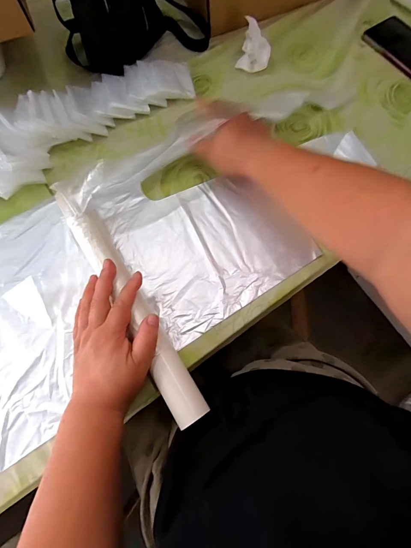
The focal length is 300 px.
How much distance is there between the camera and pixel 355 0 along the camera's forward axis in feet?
1.857

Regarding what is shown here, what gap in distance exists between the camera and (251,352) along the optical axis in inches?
20.22

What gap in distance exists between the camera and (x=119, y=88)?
1.647 feet

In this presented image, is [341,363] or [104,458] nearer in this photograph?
[104,458]

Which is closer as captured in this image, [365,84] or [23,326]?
[23,326]

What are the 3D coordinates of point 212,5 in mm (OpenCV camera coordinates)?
(11, -459, 506)

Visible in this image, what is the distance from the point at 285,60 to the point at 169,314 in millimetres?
496

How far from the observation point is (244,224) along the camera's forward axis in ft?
1.432

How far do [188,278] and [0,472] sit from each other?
0.323 m

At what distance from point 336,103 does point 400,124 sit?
10.7 centimetres

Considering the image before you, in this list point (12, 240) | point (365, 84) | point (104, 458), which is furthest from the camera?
point (365, 84)

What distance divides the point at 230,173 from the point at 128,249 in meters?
0.184

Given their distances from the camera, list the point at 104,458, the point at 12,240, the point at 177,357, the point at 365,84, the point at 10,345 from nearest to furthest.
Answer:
the point at 104,458
the point at 177,357
the point at 10,345
the point at 12,240
the point at 365,84

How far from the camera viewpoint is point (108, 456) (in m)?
0.305

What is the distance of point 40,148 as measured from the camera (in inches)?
18.46

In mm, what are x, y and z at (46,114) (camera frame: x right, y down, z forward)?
(-244, -244, 453)

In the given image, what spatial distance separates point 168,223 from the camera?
1.465 feet

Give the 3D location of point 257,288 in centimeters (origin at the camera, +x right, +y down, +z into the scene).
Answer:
(7.1, 2.0, 40.7)

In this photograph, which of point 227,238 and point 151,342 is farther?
point 227,238

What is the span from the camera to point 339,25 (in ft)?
1.793

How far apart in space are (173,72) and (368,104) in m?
0.335

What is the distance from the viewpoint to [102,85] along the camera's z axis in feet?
1.670

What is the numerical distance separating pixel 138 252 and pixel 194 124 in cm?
19.5
